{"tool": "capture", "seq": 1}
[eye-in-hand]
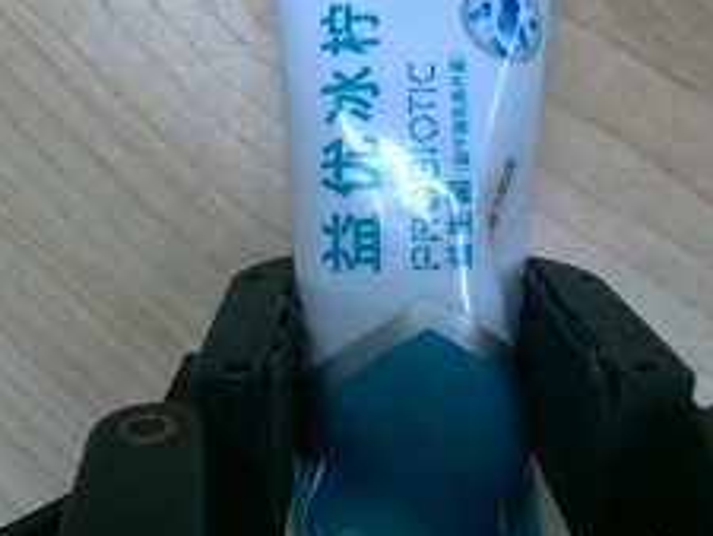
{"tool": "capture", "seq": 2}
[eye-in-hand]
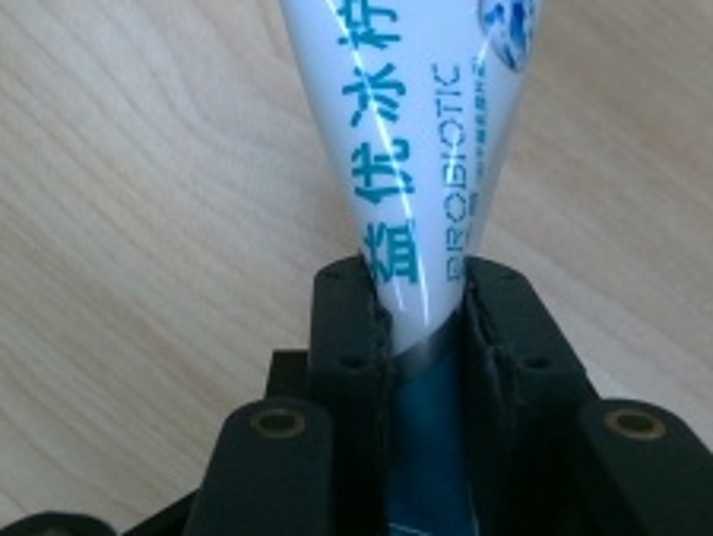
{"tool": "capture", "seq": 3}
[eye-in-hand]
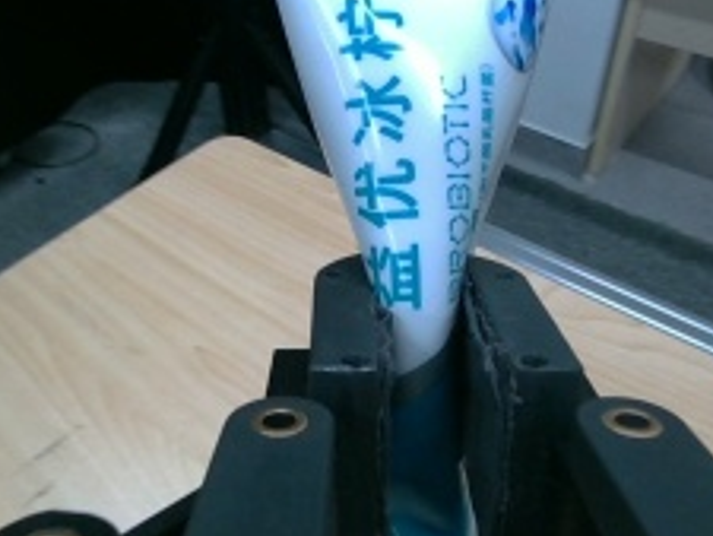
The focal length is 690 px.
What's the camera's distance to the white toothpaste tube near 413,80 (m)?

0.080

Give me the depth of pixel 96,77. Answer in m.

1.584

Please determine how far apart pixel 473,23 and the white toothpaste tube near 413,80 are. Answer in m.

0.009

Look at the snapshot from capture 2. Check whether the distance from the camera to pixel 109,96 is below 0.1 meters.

no

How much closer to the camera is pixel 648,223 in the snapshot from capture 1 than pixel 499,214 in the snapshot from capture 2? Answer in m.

0.059

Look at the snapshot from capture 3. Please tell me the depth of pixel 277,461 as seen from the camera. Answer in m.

0.064

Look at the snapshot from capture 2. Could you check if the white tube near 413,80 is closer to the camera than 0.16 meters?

yes

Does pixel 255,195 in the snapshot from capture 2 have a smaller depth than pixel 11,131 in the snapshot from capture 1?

no

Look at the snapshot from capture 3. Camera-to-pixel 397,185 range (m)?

0.084

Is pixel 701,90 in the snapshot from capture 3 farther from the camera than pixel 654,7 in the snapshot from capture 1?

yes

